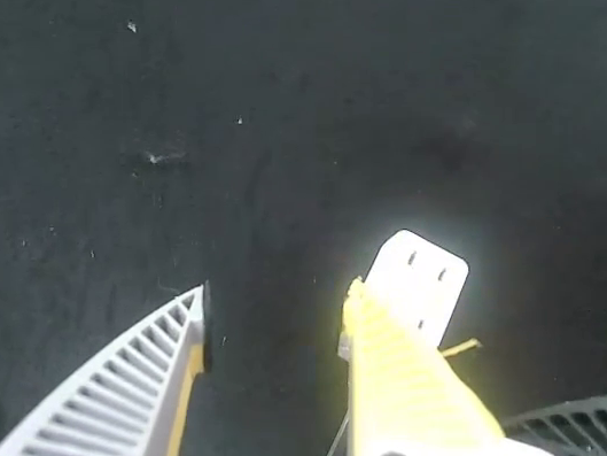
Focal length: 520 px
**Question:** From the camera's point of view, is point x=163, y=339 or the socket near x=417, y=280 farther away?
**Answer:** The socket near x=417, y=280, I'd say.

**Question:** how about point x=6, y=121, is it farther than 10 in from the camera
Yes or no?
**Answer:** no

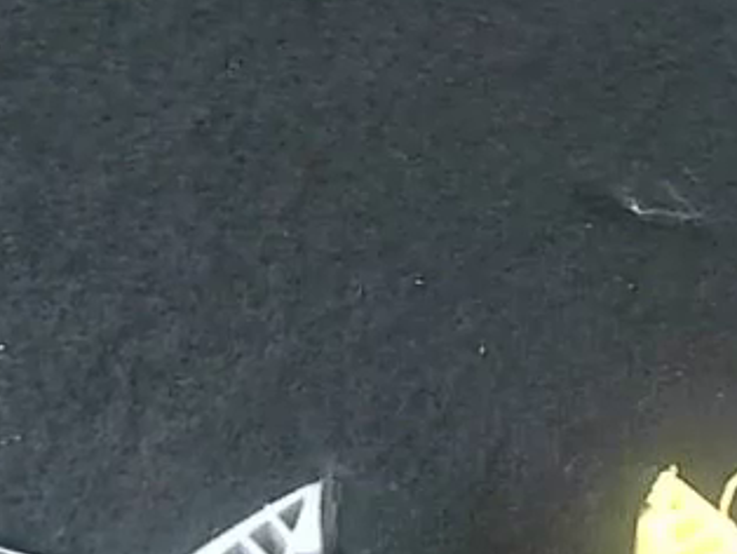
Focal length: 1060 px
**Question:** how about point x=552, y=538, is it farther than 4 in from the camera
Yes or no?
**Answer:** yes

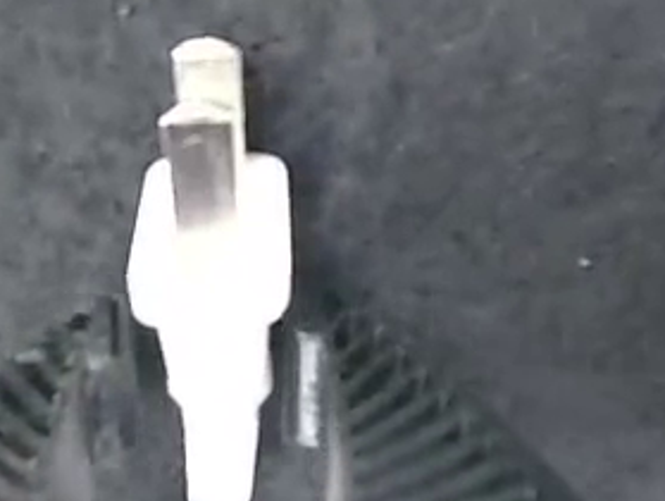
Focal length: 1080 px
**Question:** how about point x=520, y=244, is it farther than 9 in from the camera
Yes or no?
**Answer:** no

